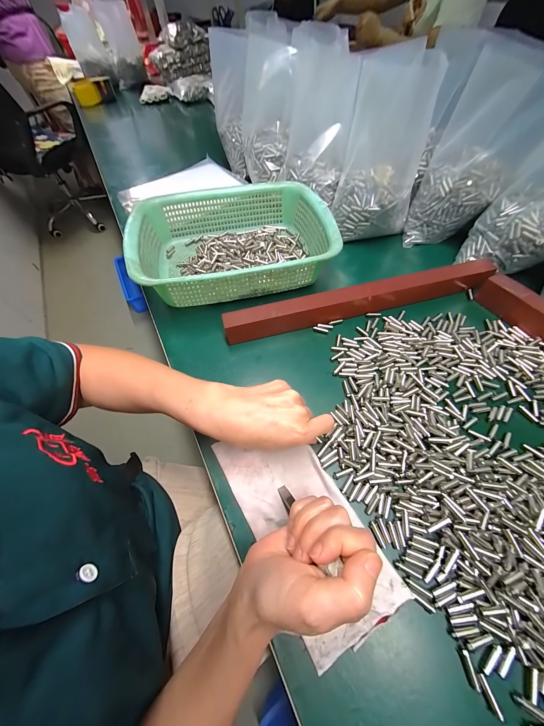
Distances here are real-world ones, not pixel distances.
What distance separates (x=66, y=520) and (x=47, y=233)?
8.400 ft

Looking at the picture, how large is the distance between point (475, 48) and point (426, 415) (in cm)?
47.9

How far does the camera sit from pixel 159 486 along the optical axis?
394 mm

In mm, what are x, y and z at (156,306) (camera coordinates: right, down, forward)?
(-182, -88, 399)

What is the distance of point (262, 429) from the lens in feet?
0.732

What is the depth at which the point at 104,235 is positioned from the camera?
193.7 cm

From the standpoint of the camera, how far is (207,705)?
0.538ft

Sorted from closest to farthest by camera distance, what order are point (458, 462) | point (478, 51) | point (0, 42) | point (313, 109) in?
point (458, 462), point (478, 51), point (313, 109), point (0, 42)

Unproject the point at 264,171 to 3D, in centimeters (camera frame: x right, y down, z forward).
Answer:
(-1.5, -40.5, 53.4)

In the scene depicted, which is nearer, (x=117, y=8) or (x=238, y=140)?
(x=238, y=140)

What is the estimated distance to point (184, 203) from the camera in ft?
1.404

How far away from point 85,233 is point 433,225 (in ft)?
7.760

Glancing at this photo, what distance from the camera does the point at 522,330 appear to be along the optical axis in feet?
1.105

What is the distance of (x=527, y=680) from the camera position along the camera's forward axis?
17.7 cm

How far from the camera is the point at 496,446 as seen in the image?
261mm

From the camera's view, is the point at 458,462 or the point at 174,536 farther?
the point at 174,536

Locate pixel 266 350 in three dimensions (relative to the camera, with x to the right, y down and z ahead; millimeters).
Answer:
(-8, -16, 343)

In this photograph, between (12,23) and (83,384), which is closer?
(83,384)

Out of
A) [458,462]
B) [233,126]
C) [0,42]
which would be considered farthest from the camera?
[0,42]

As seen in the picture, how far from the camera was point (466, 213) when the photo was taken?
39.9 centimetres

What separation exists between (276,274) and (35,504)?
12.80 inches

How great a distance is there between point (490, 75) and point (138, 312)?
154.7 centimetres

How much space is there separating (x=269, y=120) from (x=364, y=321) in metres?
0.475
